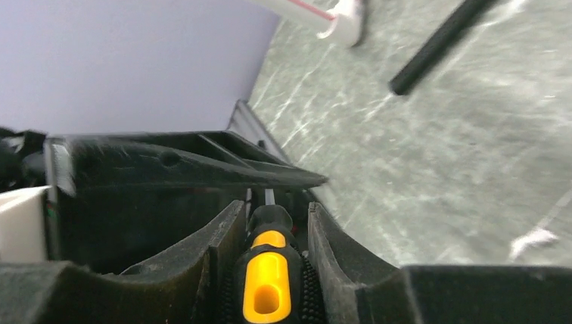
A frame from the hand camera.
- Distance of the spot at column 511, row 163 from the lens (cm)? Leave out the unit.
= 24.2
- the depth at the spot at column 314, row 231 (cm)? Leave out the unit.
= 10.7
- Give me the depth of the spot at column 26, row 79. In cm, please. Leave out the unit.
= 51.1
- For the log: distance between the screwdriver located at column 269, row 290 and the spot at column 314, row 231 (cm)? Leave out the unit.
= 2.9
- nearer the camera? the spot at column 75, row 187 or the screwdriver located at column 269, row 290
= screwdriver located at column 269, row 290
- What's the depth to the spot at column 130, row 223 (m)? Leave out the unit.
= 0.165
